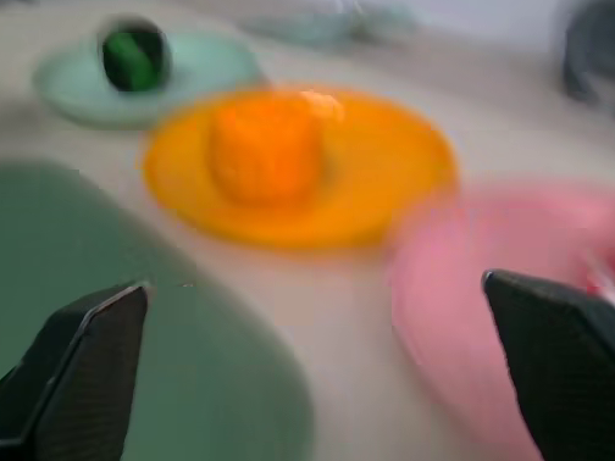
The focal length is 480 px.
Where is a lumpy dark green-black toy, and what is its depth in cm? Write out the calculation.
Position in the image: (134, 48)
Edges: (128, 20), (143, 91)
Apparent size = √((143 − 128)² + (91 − 20)²) = 73 px
Real size ≈ 5.9 cm
Depth = focal length × real size / apparent size = 480 × 5.9 / 73 = 38.8 cm
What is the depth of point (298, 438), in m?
0.177
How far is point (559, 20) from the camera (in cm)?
46.9
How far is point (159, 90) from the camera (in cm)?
43.0
